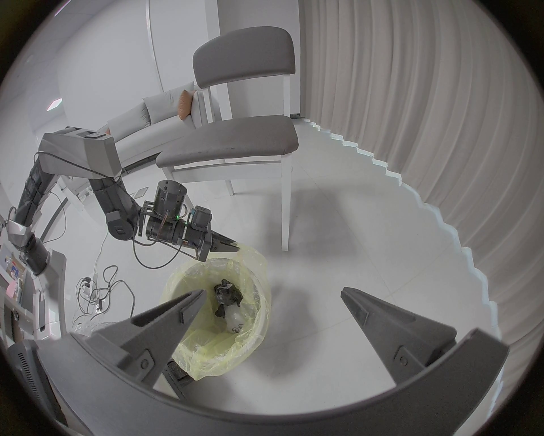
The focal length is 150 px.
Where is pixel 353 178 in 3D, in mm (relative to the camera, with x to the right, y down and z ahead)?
(576, -272, 938)

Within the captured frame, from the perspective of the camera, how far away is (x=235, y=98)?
5.887ft

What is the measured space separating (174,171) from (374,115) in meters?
1.50

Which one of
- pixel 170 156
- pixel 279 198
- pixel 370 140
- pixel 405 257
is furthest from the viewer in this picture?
pixel 370 140

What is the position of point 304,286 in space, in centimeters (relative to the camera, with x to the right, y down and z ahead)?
(12.1, 25.1, 50.5)

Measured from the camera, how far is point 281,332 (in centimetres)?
40.3

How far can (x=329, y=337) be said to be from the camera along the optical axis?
375 mm

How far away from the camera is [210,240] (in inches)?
11.10

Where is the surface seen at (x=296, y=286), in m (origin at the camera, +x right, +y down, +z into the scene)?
(0.091, 0.252, 0.505)

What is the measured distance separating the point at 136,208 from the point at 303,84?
266.9 cm

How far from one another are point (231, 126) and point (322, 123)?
5.653 ft

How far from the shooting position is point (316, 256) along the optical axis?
0.58m

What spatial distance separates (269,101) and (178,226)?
2.49 meters

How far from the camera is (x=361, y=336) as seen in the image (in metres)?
0.36

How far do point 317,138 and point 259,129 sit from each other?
4.793 ft

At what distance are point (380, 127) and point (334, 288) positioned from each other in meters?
1.32

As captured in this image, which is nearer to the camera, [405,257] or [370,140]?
[405,257]

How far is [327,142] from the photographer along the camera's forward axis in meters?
1.43

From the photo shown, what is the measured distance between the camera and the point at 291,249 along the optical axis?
2.001 ft

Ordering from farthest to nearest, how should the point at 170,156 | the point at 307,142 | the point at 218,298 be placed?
the point at 307,142 > the point at 218,298 > the point at 170,156

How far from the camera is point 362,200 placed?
0.79m

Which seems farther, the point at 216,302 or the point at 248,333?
the point at 216,302

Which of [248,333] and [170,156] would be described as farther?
[170,156]
